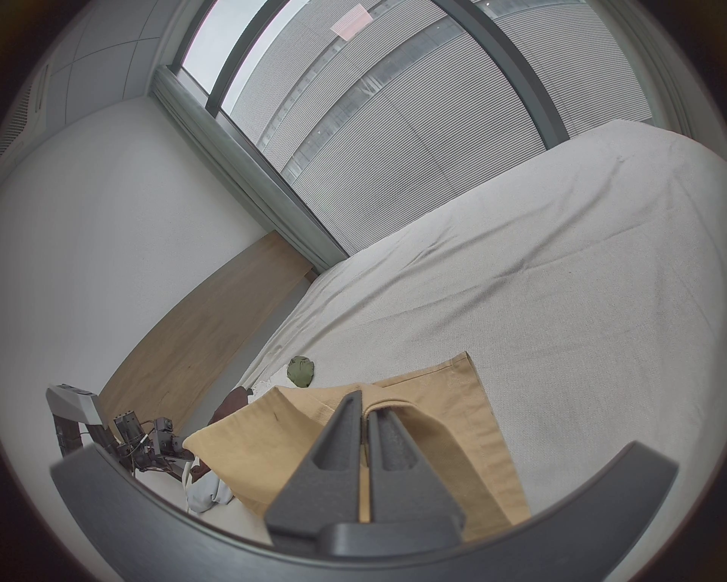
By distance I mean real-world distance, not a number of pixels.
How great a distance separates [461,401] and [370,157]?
1110 mm

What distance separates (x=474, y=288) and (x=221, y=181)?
1.640m

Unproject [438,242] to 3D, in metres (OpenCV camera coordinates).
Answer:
(0.219, -0.142, 0.536)

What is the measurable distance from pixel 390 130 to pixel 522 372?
42.84 inches

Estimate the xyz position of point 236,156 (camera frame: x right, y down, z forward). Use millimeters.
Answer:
(-787, -842, 941)

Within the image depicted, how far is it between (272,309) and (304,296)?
20.8cm

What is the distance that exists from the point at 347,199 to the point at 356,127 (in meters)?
0.410

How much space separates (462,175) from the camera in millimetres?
808

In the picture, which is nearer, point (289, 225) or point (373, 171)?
point (373, 171)

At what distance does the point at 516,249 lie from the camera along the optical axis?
293mm

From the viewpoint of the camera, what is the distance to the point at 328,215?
4.006ft

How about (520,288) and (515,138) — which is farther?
(515,138)

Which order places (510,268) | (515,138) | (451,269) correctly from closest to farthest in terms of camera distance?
(510,268), (451,269), (515,138)

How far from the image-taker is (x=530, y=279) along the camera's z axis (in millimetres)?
233

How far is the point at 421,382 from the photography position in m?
0.243

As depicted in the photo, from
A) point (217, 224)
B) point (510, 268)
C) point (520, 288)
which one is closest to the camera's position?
point (520, 288)

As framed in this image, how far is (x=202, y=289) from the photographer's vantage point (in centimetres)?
85.3

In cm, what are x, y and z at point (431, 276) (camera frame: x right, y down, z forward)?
(15.4, -3.4, 42.7)

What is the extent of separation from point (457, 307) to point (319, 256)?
1.126 meters

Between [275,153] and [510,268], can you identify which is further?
[275,153]

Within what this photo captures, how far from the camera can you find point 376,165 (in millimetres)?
936

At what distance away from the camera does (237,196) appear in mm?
1168

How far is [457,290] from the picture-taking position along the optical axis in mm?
332
